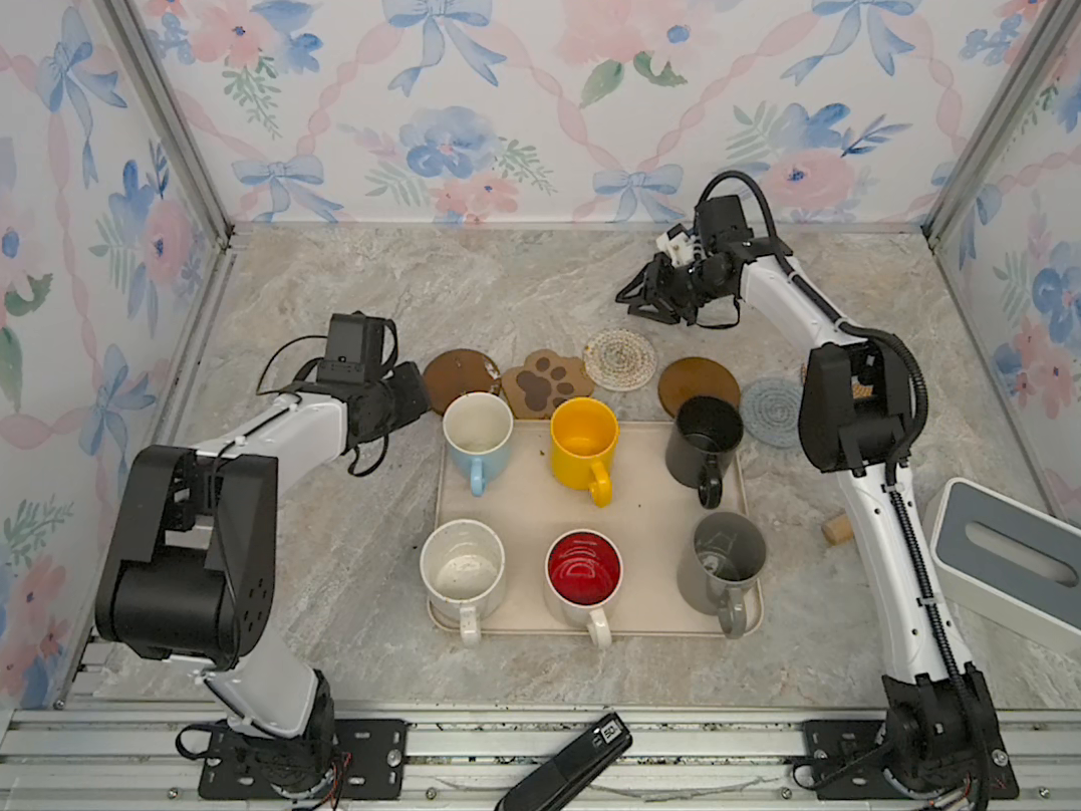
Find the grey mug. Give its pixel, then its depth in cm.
(722, 554), 87.4 cm
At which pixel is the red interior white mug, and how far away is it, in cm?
(584, 568), 86.4 cm
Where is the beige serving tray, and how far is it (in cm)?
(527, 498), 95.3 cm
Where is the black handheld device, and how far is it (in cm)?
(607, 737), 73.5 cm
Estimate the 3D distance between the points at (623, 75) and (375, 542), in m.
0.702
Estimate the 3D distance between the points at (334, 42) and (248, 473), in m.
0.708
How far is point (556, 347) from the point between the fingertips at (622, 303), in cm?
12.3
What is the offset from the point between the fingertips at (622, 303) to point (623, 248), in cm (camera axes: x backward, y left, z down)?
-9.2, -1.2, -8.9
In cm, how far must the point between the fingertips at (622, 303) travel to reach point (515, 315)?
16.1
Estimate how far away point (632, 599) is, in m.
0.859
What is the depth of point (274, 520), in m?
0.509
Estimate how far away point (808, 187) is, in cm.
121.1
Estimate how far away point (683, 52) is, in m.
1.029
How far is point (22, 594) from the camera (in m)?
0.793
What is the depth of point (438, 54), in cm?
103.3
